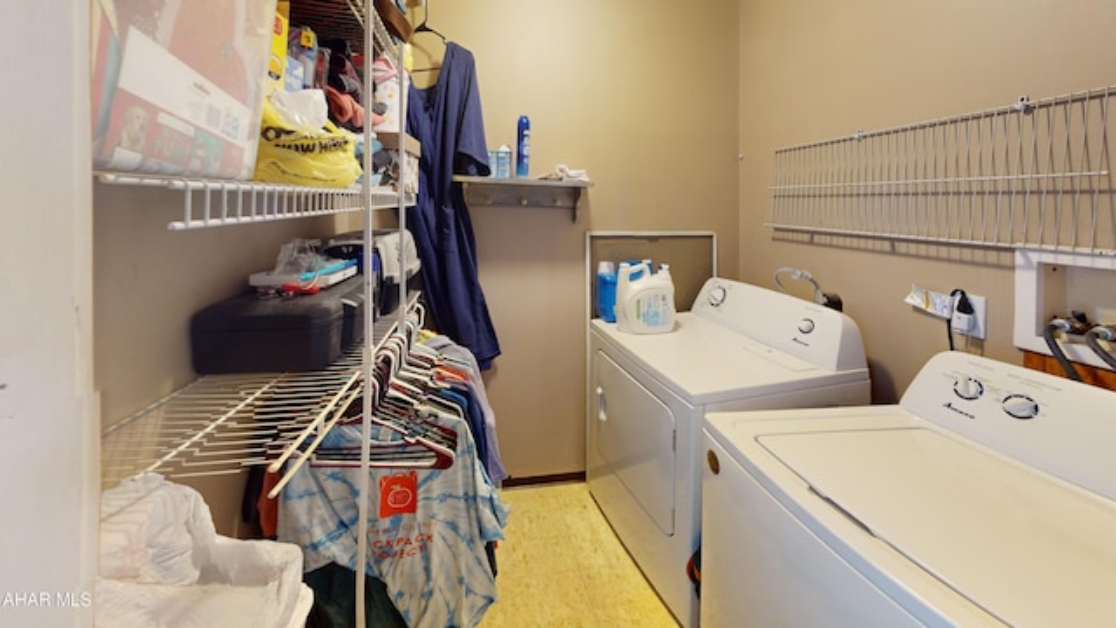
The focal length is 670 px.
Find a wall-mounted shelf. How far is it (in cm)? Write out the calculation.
Location: (231, 417)
Edges: (102, 470), (415, 302)
Span in pixels = √((415 - 102)² + (470 - 302)²) = 355 px
Real span ≈ 73.0 cm
Distance from the camera = focal length × real span / span in pixels = 670 × 73.0 / 355 = 137.8 cm
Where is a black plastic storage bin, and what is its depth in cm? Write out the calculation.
Location: (278, 330)
Edges: (190, 346), (363, 314)
Span in pixels = √((363 - 190)² + (346 - 314)²) = 176 px
Real span ≈ 36.1 cm
Distance from the camera = focal length × real span / span in pixels = 670 × 36.1 / 176 = 137.4 cm
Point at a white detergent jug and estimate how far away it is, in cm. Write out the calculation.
Location: (644, 299)
Edges: (639, 264), (651, 332)
Span in pixels = √((651 - 639)² + (332 - 264)²) = 69 px
Real span ≈ 28.9 cm
Distance from the camera = focal length × real span / span in pixels = 670 × 28.9 / 69 = 280.6 cm
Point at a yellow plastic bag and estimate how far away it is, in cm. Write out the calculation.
Location: (304, 154)
Edges: (260, 142), (360, 168)
Span in pixels = √((360 - 260)² + (168 - 142)²) = 103 px
Real span ≈ 17.8 cm
Distance from the camera = focal length × real span / span in pixels = 670 × 17.8 / 103 = 115.8 cm
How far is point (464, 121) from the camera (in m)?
2.815
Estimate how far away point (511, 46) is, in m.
3.002
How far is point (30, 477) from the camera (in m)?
0.599
